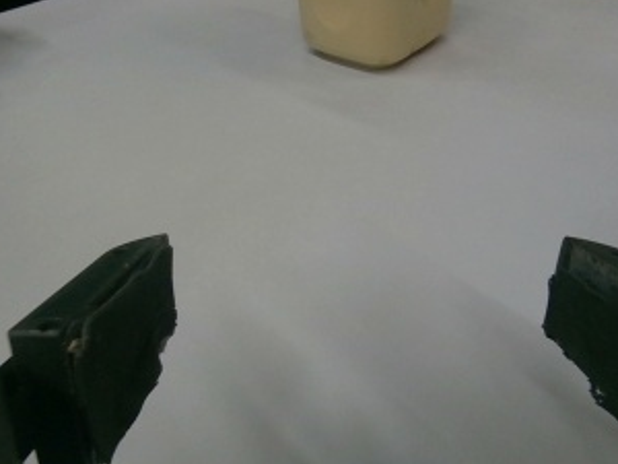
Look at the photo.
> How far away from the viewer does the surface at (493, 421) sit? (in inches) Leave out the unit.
5.0
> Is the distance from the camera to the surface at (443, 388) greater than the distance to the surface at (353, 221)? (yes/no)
no
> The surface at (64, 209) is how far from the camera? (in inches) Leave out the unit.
8.8
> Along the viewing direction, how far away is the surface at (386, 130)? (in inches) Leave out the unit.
9.4
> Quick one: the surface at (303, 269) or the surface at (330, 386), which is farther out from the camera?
surface at (303, 269)
